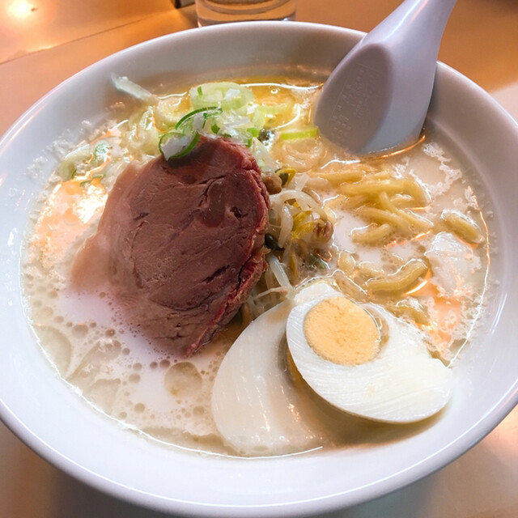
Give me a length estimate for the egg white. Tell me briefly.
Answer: At full length, the egg white measures close to 51 mm.
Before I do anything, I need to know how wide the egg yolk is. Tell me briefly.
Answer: Measured across, the egg yolk comes to 26 mm.
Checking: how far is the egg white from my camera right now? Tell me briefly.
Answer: Seen from the camera, the egg white lies at a depth of 225 mm.
